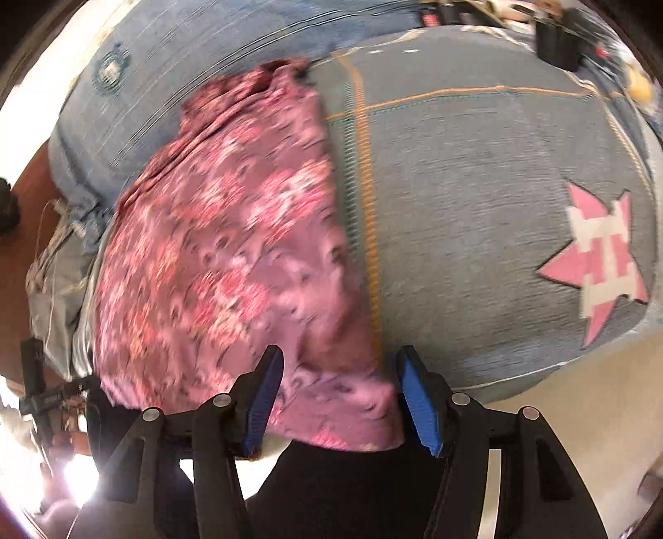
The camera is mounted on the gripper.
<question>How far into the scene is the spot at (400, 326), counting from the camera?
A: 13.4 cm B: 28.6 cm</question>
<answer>A: 13.4 cm</answer>
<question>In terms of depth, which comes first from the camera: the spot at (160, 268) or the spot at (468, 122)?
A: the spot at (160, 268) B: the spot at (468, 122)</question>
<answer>B: the spot at (468, 122)</answer>
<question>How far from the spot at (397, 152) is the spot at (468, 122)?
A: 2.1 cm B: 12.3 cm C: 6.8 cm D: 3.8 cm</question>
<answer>C: 6.8 cm</answer>
